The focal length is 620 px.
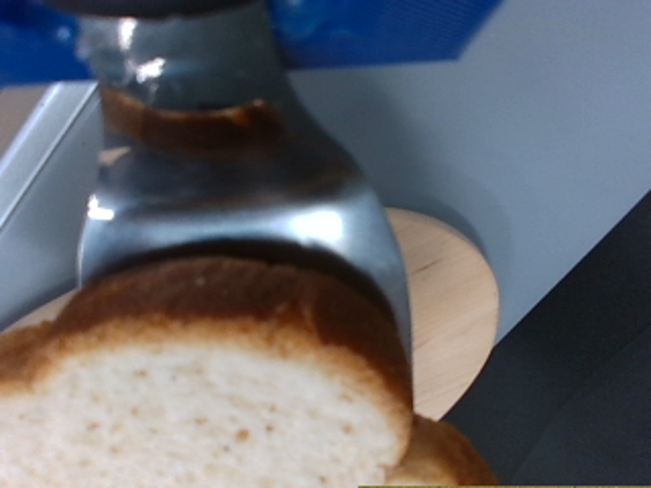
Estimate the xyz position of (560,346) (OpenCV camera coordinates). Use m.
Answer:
(0.145, 0.068, 0.403)

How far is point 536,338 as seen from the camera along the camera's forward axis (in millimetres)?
420

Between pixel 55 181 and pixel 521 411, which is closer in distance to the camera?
pixel 55 181

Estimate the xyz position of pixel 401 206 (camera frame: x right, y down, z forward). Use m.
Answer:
(0.021, -0.011, 0.200)

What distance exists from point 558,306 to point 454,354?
0.757 ft

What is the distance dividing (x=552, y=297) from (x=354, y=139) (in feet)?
0.952

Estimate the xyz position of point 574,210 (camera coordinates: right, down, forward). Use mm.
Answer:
(87, -11, 226)

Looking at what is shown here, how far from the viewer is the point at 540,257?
23.3 centimetres

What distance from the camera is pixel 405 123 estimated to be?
185mm

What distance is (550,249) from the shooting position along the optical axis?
23.2 centimetres

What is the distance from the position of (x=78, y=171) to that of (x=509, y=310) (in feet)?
0.532

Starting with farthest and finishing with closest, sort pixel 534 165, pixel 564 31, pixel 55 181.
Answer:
pixel 534 165
pixel 564 31
pixel 55 181

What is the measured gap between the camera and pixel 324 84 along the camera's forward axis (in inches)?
6.75

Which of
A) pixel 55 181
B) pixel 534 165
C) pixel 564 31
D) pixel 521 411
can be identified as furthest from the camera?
pixel 521 411

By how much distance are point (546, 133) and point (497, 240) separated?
0.041m

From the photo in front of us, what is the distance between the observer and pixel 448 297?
20.2 centimetres

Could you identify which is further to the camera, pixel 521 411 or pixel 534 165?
pixel 521 411

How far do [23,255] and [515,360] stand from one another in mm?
336

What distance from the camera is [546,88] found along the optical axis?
19.4 centimetres

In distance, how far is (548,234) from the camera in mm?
228

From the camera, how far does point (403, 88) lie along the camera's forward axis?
179 mm

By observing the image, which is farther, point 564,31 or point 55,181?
point 564,31
